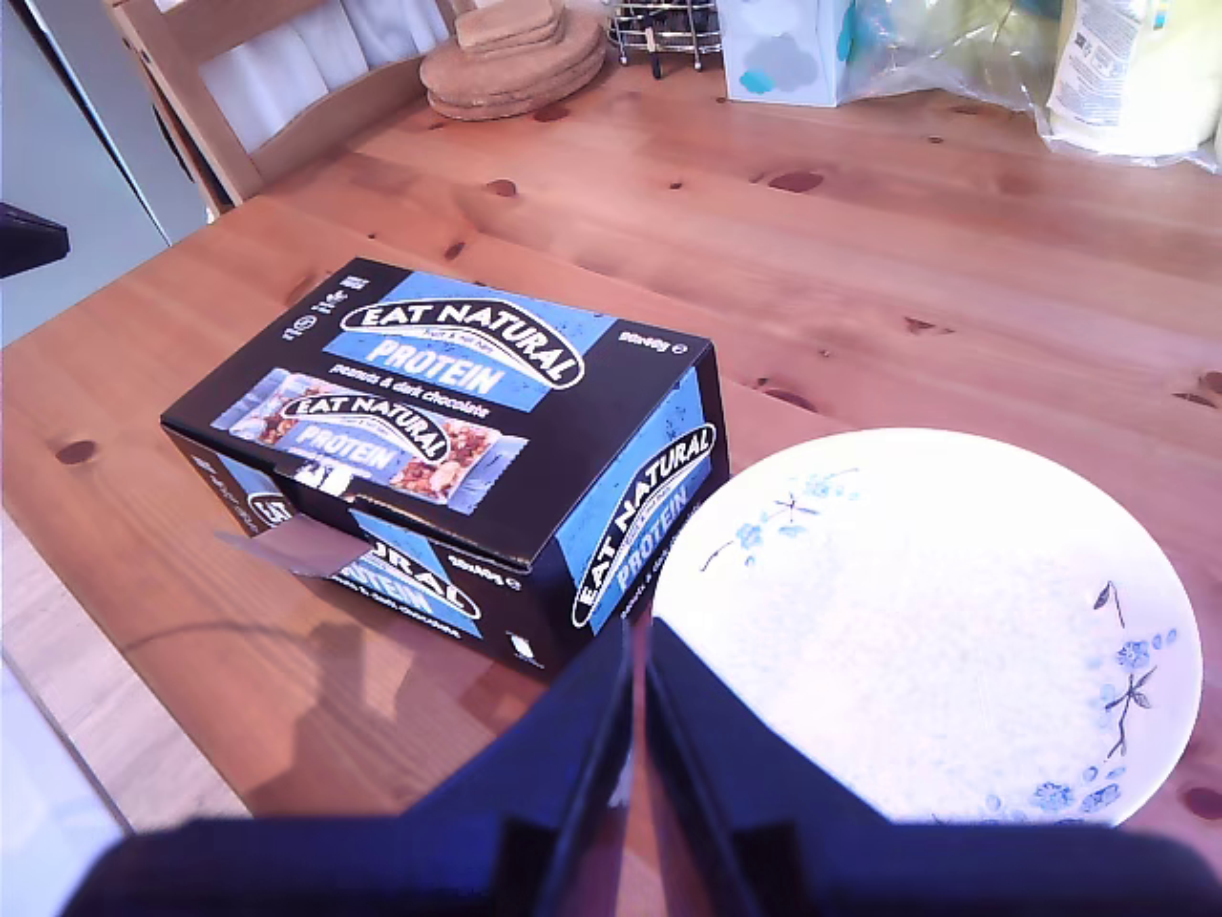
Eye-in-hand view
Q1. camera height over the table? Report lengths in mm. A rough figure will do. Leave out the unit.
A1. 324

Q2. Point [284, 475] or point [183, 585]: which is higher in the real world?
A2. point [284, 475]

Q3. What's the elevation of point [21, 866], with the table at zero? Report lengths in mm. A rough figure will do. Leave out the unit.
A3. 19

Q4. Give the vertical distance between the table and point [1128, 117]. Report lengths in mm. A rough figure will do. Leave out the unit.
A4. 34

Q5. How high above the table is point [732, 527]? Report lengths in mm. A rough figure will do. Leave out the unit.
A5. 26

